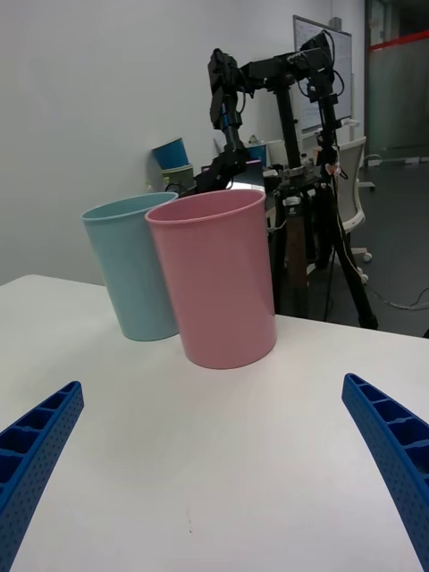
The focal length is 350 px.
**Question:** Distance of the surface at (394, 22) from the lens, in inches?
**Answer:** approx. 212 in

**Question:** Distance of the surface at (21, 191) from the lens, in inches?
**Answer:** approx. 59 in

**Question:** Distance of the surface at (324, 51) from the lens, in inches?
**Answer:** approx. 32 in

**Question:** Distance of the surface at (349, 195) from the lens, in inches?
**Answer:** approx. 93 in

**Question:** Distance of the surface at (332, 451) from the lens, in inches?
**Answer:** approx. 14 in

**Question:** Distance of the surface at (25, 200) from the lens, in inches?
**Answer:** approx. 60 in

